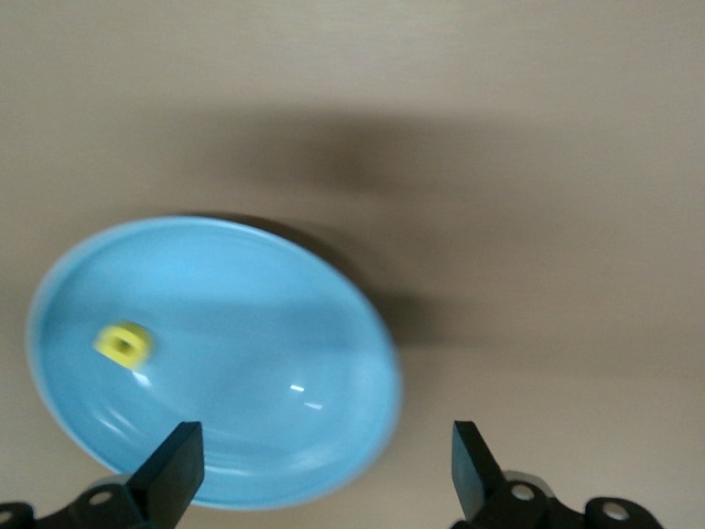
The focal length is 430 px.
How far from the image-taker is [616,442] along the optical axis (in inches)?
10.99

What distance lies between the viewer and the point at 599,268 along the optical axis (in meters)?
0.23

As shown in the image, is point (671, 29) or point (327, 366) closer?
point (671, 29)

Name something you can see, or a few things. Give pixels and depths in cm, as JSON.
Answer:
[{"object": "blue plate", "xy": [379, 363], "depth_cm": 23.3}]

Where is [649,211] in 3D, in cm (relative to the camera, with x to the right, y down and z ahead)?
(14.9, -3.0, 21.5)

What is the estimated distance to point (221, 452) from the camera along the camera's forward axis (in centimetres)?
27.8

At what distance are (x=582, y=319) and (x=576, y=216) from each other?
6.3cm

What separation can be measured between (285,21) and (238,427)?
0.23 meters

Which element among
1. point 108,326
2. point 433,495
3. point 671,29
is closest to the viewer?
point 671,29

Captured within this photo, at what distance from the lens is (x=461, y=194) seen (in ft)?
0.70

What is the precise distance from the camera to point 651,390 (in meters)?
0.26

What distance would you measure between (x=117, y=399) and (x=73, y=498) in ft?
0.39

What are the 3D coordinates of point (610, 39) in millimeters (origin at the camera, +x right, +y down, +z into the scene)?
(110, -100, 183)

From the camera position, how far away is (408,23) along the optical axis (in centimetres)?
18.2

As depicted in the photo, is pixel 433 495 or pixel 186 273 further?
pixel 433 495

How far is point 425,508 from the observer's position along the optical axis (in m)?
0.31

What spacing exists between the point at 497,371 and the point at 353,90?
7.05 inches

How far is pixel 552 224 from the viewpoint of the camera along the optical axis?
218mm
